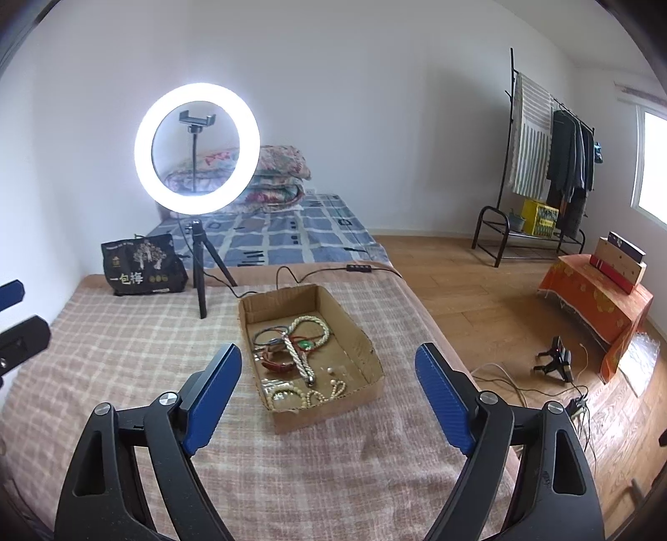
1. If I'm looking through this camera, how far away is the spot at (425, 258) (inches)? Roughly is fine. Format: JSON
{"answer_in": 63}
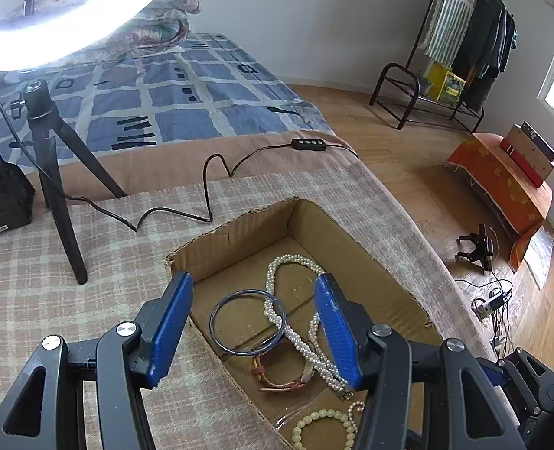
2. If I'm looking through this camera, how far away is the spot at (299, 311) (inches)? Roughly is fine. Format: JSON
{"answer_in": 10}
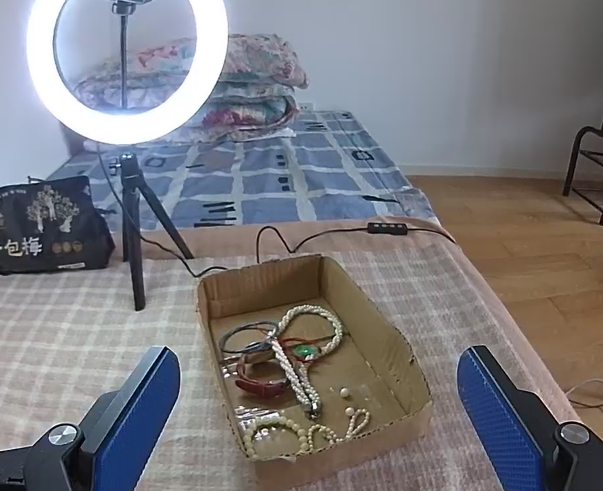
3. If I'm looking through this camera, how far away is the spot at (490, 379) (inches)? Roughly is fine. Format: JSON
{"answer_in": 3}
